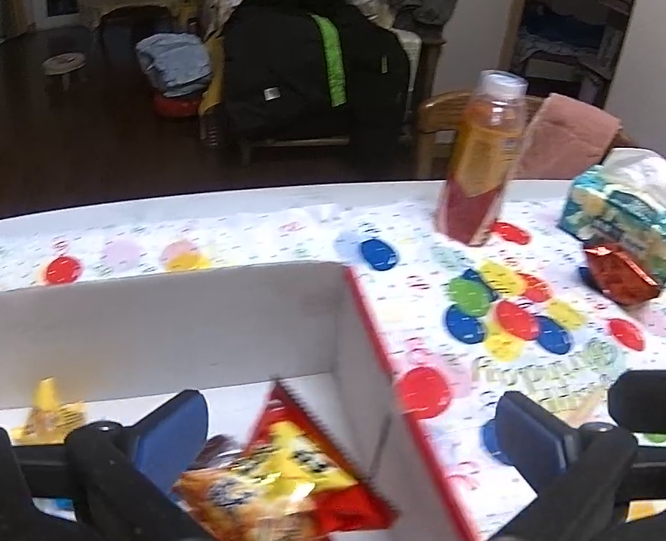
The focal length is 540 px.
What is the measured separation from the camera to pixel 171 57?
232.8 centimetres

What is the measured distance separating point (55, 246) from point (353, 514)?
417 millimetres

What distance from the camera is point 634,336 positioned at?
473mm

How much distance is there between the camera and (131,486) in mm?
72

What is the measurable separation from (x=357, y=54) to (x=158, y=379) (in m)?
1.695

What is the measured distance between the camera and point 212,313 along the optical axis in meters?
0.346

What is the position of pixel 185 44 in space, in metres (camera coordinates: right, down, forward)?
(-0.718, -1.084, 2.357)

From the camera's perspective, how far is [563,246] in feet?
1.914

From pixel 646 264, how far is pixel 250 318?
45.5 centimetres

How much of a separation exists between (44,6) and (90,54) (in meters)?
1.403

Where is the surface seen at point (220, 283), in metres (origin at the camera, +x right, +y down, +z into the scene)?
(-0.071, 0.008, 0.335)

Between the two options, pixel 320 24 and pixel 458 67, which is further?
pixel 458 67

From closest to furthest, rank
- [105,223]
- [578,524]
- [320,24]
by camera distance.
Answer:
[578,524] → [105,223] → [320,24]

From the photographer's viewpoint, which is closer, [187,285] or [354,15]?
[187,285]

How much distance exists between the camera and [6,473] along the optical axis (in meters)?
0.069

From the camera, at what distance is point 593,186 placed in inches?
22.39

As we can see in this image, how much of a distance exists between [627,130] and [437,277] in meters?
0.970

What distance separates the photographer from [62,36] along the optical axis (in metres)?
3.589

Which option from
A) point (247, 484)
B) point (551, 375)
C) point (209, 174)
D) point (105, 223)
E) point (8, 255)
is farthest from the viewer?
point (209, 174)

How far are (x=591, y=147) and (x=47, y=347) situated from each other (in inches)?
36.76

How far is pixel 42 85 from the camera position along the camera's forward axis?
2762 millimetres

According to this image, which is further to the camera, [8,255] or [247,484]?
[8,255]

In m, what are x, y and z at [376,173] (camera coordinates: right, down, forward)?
(0.166, -0.375, 2.042)
